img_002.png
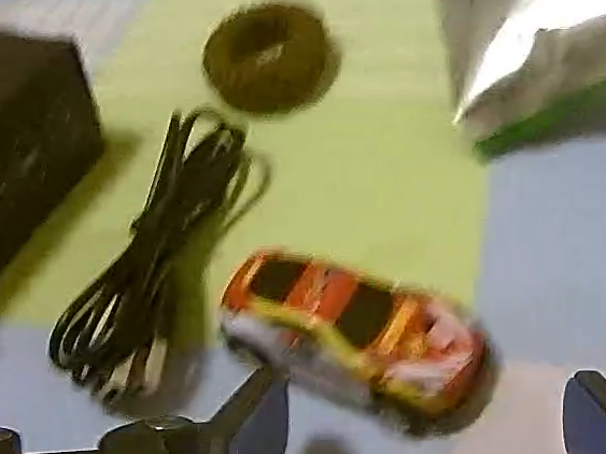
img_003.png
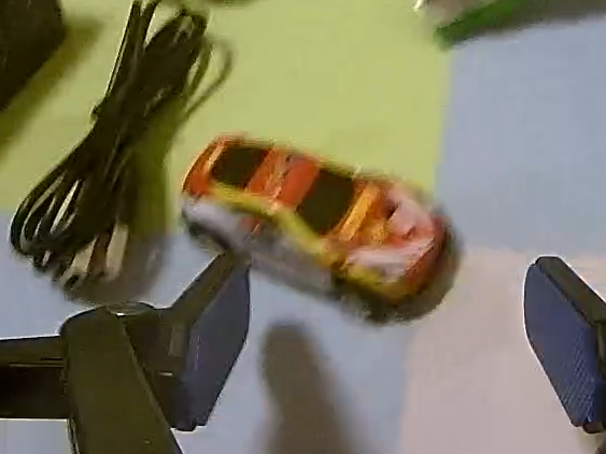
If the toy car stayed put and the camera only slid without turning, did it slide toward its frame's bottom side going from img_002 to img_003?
yes
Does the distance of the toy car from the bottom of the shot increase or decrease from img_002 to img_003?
increase
